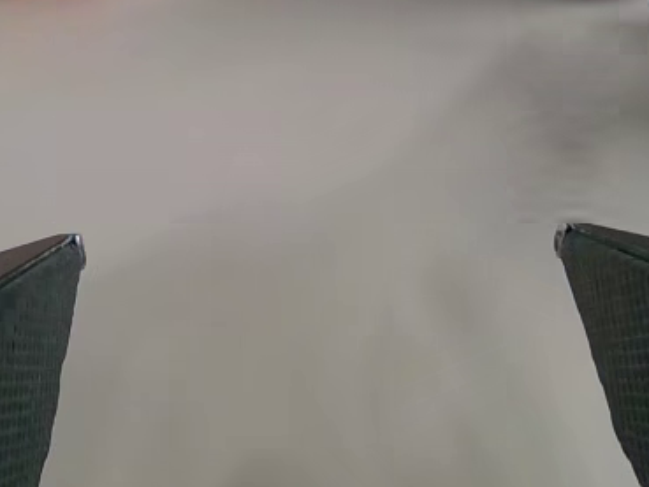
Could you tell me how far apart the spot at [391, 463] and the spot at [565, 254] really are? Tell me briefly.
roughly 0.055 m
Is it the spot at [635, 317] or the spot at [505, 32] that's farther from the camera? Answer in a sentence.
My answer is the spot at [505, 32].
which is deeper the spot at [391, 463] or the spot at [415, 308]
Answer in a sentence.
The spot at [415, 308] is further.
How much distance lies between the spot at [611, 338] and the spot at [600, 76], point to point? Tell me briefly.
Looks like 0.204 m.
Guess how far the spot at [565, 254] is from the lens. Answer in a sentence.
I'd say 0.102 m.
